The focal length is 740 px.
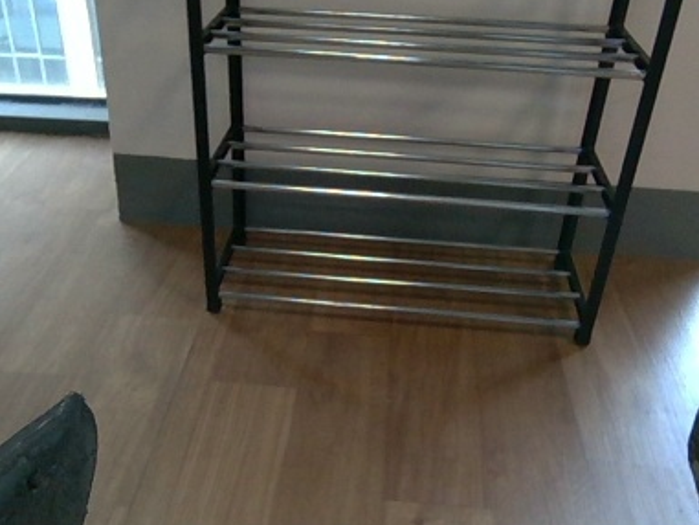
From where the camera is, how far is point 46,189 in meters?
1.267

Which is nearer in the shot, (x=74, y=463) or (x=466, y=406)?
(x=74, y=463)

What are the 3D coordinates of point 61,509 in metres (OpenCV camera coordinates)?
(-0.035, 0.030, 0.087)

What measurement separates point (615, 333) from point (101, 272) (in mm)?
711

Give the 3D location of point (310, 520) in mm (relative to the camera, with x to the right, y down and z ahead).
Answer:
(-38, 248, 703)

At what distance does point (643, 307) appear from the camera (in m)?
0.996

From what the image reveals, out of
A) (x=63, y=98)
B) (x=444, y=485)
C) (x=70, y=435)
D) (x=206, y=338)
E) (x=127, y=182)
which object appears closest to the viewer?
(x=70, y=435)

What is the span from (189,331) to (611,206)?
1.752ft

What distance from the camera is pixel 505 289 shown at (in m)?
1.026

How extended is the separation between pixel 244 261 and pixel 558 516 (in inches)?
22.27

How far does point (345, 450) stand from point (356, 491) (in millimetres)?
54

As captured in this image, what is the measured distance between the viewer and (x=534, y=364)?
0.895 m

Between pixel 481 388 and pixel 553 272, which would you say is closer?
pixel 481 388

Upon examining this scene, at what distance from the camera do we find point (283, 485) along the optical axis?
0.737 metres

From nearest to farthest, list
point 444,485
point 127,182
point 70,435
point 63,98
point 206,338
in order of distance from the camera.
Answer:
point 70,435
point 444,485
point 206,338
point 127,182
point 63,98

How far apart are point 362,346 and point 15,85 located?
1170 millimetres

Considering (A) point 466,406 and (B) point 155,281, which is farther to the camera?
(B) point 155,281

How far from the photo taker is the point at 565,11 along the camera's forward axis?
3.156ft

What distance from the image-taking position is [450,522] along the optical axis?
709 mm

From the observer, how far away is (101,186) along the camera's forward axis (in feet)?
4.191

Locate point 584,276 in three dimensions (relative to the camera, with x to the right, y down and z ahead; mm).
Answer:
(333, 20, 1055)

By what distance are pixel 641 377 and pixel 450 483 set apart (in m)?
0.293

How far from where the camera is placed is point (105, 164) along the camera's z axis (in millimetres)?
1356
